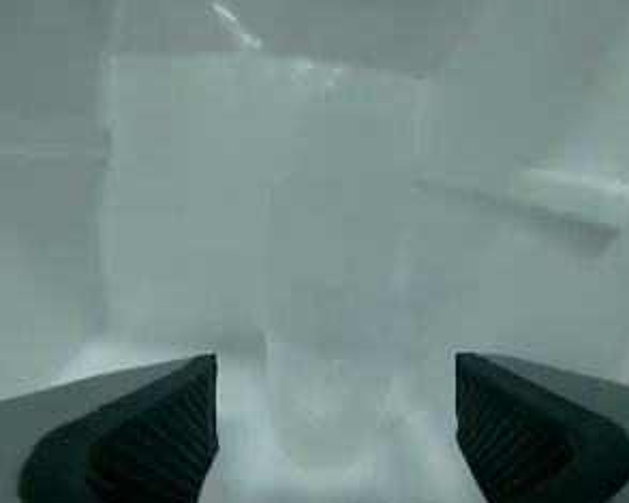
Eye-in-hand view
the spot at (x=330, y=272) vs the spot at (x=597, y=441) closest = the spot at (x=597, y=441)
the spot at (x=413, y=163) vs the spot at (x=148, y=416) closest = the spot at (x=148, y=416)
the spot at (x=535, y=439) vs the spot at (x=484, y=371) closest = the spot at (x=535, y=439)
camera depth of the spot at (x=503, y=375) = 7 cm
dist the spot at (x=330, y=272) to the spot at (x=535, y=439) = 17 cm
